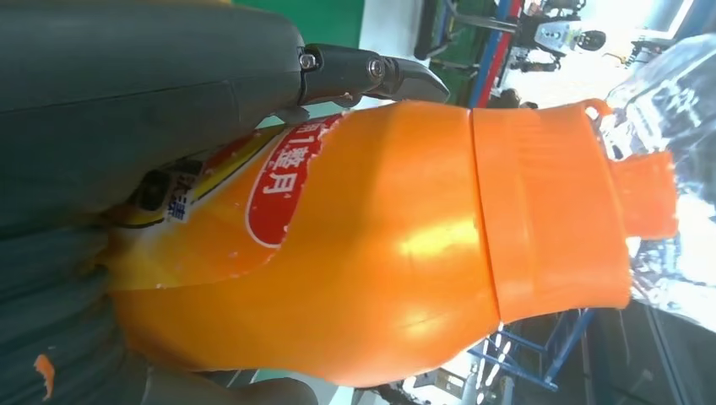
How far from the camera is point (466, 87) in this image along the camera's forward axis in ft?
6.831

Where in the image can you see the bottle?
(380, 245)
